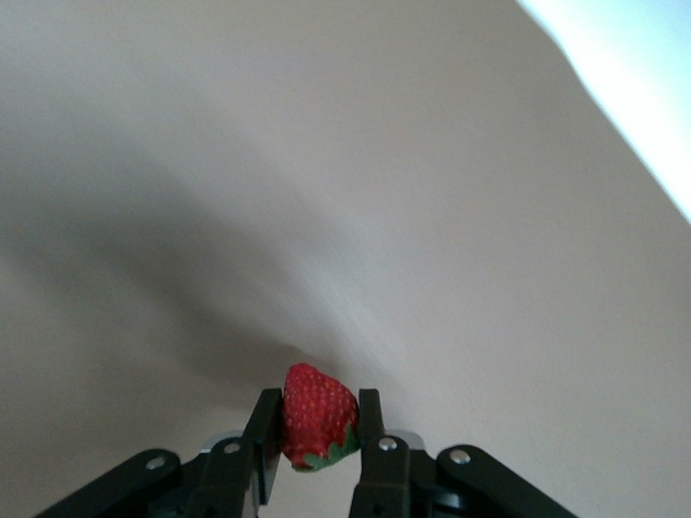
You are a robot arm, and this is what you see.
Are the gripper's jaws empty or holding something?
The jaws are holding a strawberry between them.

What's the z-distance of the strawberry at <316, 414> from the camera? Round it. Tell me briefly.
About 0.14m.

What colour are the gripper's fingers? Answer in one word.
Black

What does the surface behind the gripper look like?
A plain, smooth greyish surface

